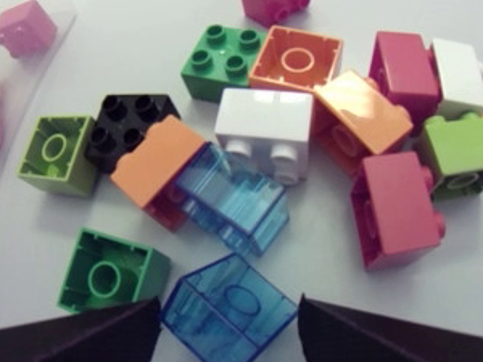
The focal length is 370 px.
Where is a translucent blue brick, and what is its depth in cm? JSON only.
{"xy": [234, 205], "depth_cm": 11.3}
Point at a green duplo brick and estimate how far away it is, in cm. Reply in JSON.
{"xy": [222, 55], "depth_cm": 14.8}
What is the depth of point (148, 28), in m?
0.189
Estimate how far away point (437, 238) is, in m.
0.096
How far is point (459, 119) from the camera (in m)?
0.114
